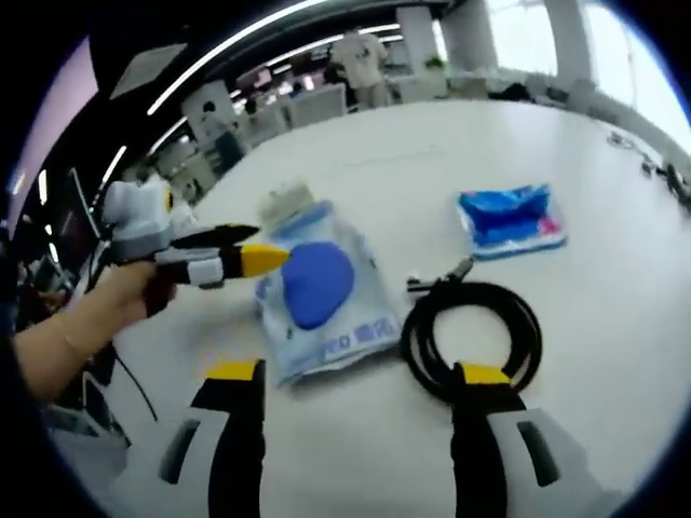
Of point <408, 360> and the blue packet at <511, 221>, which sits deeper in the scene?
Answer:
The blue packet at <511, 221>.
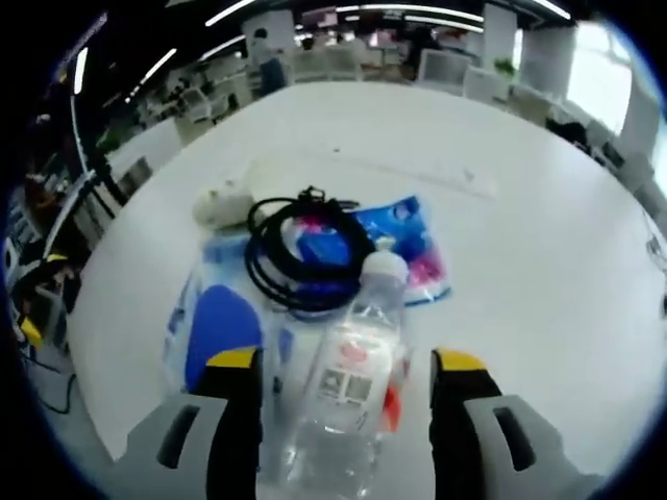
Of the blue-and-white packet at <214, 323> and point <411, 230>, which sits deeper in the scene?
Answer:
Point <411, 230>.
